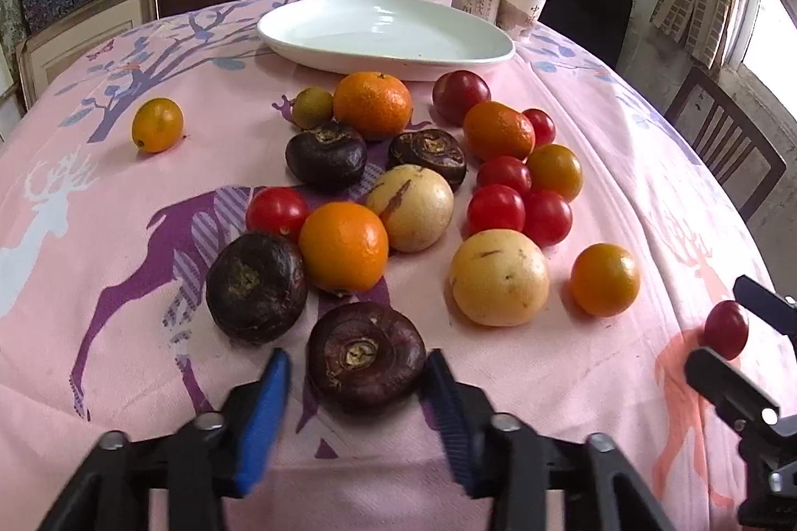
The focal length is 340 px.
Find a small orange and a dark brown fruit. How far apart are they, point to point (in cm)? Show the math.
Small orange: pixel (344, 241), depth ≈ 12.2 cm
Dark brown fruit: pixel (255, 283), depth ≈ 11.7 cm
Offset across the image ≈ 3.5 cm
Depth offset = 12.2 − 11.7 = 0.5 cm
Distance = √(offset across the image² + depth offset²) = √(3.5² + 0.5²) = 3.5 cm
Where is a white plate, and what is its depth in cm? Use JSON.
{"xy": [405, 37], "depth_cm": 29.8}
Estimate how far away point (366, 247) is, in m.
0.125
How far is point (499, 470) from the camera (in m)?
0.063
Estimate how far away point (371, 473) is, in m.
0.104
